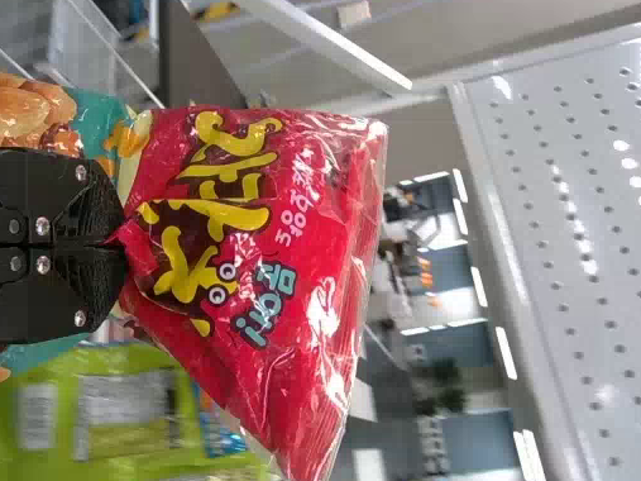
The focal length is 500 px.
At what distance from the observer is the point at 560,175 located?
1.253 ft

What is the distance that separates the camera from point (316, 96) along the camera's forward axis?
1.953 m

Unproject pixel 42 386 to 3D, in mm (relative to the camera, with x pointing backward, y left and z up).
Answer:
(-313, 181, -95)

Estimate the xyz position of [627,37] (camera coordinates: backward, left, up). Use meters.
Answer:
(-0.415, -0.250, 0.166)

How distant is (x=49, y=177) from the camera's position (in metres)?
0.130

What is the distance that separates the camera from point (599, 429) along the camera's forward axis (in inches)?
12.34

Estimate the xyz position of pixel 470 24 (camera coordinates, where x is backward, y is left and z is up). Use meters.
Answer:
(-1.793, -0.534, 0.769)

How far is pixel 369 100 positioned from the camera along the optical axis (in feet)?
1.474

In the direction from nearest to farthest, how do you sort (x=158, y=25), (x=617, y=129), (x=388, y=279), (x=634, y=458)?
(x=634, y=458) → (x=617, y=129) → (x=158, y=25) → (x=388, y=279)

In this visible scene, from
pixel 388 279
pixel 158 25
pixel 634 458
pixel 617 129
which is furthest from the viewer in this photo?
pixel 388 279

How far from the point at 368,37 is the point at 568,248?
1.707 metres

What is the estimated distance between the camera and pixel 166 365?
0.346 meters

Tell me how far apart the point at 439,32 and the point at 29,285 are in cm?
192.9

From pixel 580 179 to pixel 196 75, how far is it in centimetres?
114.4

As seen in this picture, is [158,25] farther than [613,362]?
Yes

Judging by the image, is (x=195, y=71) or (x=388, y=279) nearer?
(x=195, y=71)

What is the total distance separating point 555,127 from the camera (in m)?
0.398

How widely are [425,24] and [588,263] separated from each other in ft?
5.574

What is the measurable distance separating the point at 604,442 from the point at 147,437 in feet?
0.940

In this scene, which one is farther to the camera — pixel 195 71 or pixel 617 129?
pixel 195 71

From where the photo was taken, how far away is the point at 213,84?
1421 millimetres

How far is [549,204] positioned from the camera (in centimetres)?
37.5

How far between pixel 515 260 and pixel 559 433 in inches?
4.65
